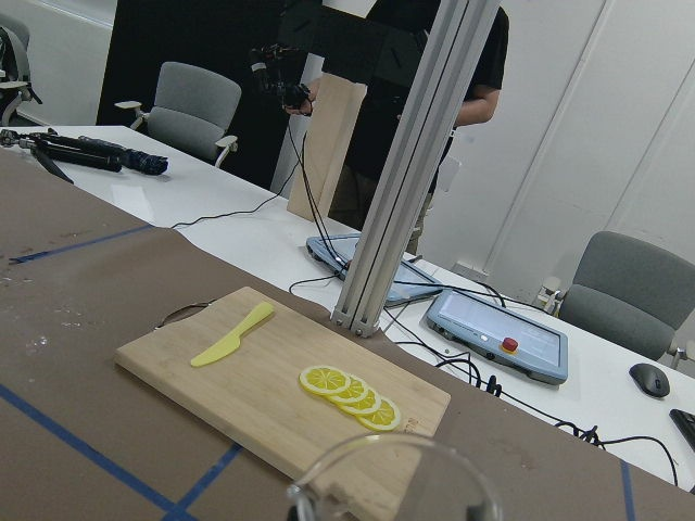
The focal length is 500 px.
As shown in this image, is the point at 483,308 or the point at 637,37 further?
the point at 637,37

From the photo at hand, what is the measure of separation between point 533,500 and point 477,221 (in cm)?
211.7

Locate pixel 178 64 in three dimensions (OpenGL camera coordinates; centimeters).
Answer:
(-88.4, 101.1, -260.8)

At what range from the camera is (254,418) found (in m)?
0.504

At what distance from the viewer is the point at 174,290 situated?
702mm

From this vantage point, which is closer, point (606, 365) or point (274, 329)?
point (274, 329)

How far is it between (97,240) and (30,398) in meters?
0.348

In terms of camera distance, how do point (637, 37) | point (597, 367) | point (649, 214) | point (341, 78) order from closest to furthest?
point (597, 367)
point (341, 78)
point (637, 37)
point (649, 214)

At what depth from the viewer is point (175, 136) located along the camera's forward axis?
104.43 inches

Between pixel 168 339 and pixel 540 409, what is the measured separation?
657 millimetres

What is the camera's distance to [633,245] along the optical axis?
1956 millimetres

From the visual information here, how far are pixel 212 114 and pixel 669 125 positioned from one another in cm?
216.3

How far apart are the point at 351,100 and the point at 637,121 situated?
152.3cm

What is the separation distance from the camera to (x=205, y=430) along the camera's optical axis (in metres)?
0.493

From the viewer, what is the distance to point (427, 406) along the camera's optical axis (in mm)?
605

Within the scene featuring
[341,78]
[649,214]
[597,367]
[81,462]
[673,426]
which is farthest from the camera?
[649,214]

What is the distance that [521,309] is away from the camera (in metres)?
1.253

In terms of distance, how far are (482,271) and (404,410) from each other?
2127 mm

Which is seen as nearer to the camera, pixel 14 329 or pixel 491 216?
pixel 14 329

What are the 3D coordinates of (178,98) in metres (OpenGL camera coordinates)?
(-0.900, 0.851, -2.656)

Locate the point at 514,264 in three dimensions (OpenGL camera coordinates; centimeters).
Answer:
(84.0, -2.8, -255.0)

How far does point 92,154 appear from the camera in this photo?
127.4 cm

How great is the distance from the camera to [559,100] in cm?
225.9
